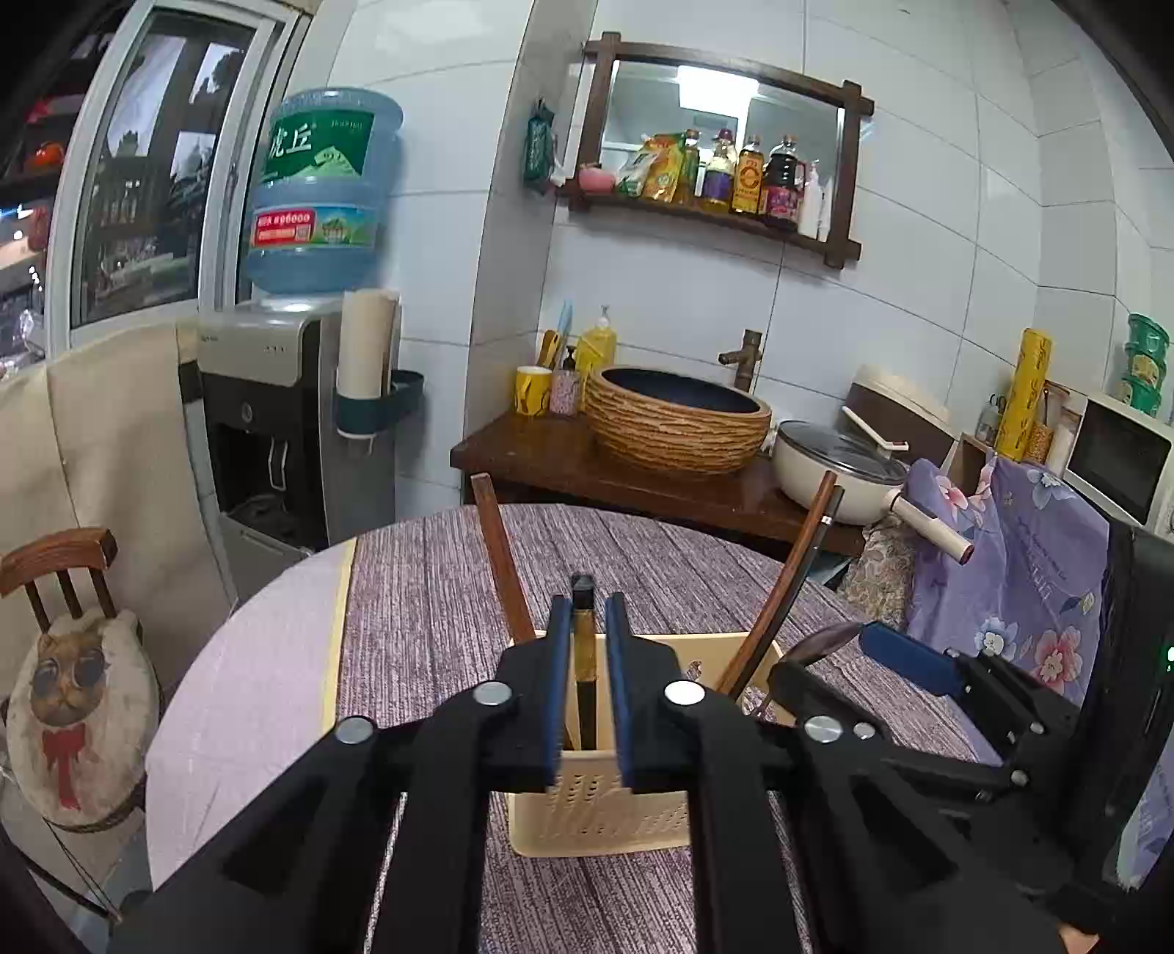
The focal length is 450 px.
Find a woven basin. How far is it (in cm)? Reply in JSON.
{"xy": [658, 419], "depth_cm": 74.6}
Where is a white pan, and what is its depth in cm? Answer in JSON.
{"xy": [870, 478], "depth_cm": 66.9}
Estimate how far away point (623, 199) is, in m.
0.891
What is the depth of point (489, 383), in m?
0.922
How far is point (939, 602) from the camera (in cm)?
61.5
